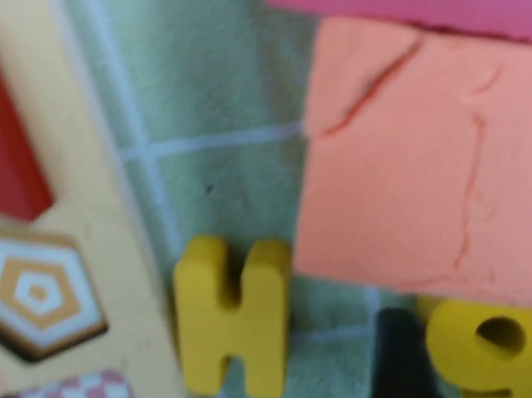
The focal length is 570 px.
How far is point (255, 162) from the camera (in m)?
0.114
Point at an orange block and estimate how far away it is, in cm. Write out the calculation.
Pixel: (439, 155)
Edges: (425, 292), (459, 36)
Size in the image = sqrt((459 - 425)^2 + (292 - 36)^2) = 258 px
Physical size ≈ 3.6 cm
Distance from the camera = focal length * physical size / size in the image = 570 * 3.6 / 258 = 8.0 cm
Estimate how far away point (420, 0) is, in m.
0.072
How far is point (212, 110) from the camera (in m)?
0.111
